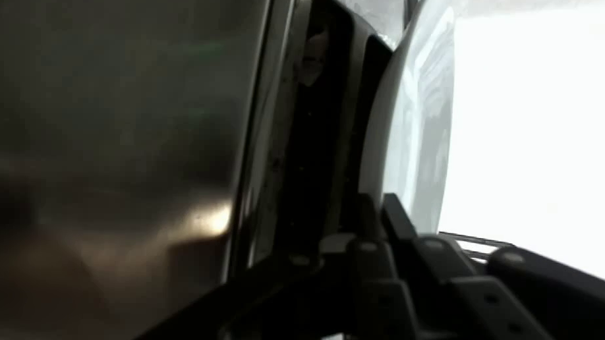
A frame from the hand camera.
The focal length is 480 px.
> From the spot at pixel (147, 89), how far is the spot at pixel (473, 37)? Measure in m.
0.535
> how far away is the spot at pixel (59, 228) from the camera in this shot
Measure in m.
0.202
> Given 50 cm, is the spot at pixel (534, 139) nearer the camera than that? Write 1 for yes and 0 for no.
0
